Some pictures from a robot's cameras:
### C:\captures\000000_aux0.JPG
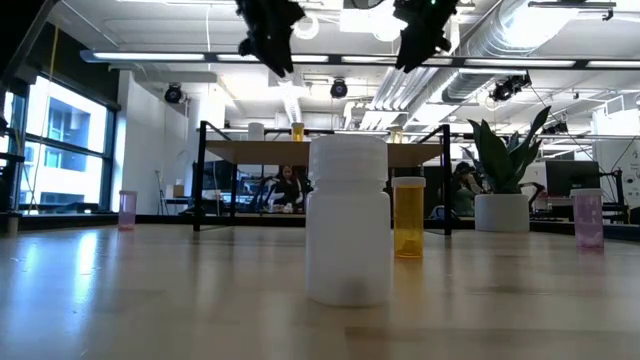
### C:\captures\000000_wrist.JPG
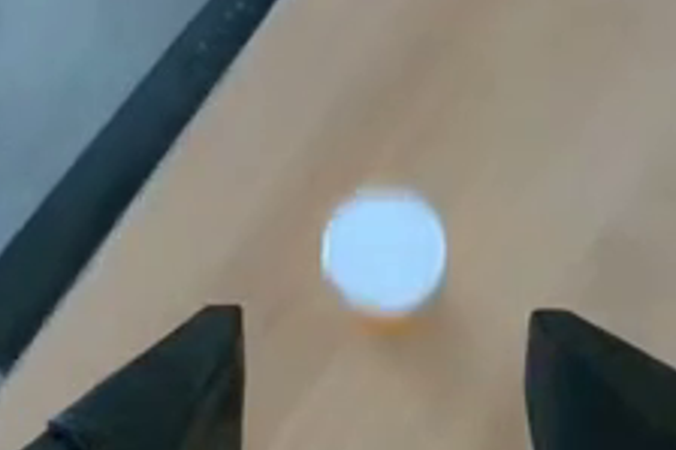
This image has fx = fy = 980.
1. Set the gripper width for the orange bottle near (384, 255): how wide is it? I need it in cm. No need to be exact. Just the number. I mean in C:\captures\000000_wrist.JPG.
3
